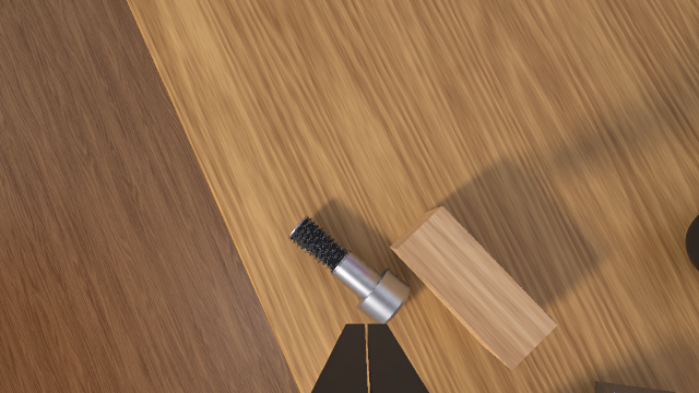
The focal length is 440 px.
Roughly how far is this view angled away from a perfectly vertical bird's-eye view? 6°
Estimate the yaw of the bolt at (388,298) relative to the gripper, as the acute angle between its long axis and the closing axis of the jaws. 39°
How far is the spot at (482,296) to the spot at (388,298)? 1.7 inches
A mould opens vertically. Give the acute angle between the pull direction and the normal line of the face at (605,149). 0°
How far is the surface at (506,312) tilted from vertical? 90°
